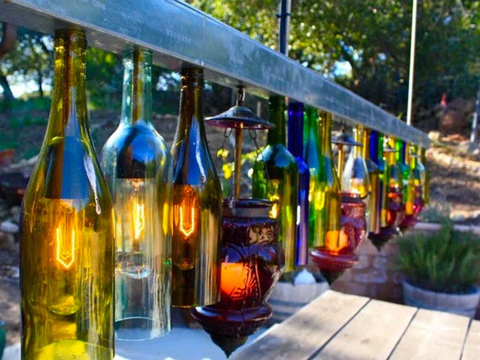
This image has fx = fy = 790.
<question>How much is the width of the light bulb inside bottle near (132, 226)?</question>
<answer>about 0.037 m</answer>
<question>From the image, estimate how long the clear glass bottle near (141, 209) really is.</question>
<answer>about 0.311 m</answer>
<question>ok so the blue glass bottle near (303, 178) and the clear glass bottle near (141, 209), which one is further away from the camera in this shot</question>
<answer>the blue glass bottle</answer>
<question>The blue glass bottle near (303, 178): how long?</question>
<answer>about 0.250 m</answer>
